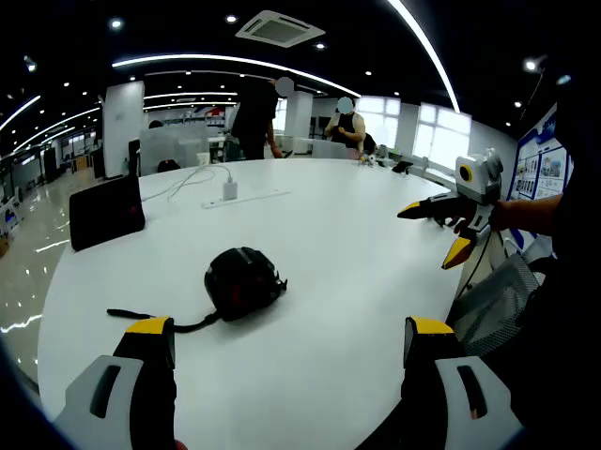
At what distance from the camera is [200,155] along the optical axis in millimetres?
885

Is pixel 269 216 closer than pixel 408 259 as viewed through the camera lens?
No

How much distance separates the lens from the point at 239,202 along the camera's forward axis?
58.1 centimetres

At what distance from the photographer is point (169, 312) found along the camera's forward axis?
219 mm

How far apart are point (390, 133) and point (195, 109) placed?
6.246 metres

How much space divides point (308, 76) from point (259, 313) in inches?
224.96

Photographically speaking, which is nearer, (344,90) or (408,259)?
(408,259)

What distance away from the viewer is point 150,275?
0.900 feet

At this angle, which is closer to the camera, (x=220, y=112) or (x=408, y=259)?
(x=408, y=259)

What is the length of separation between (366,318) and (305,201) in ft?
1.462

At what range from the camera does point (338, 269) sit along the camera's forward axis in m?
0.350

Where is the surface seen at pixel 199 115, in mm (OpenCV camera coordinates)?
(-3152, -3716, 5215)

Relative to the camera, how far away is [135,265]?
283 millimetres

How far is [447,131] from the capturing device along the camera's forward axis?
3.611 metres

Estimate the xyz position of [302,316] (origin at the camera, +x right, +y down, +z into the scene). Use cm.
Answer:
(1.0, 12.1, 25.5)

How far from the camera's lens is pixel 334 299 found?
286 millimetres

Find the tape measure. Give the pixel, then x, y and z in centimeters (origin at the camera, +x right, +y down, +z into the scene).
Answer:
(242,280), at (-5.6, 5.6, 20.2)

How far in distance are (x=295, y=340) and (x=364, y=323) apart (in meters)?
0.102
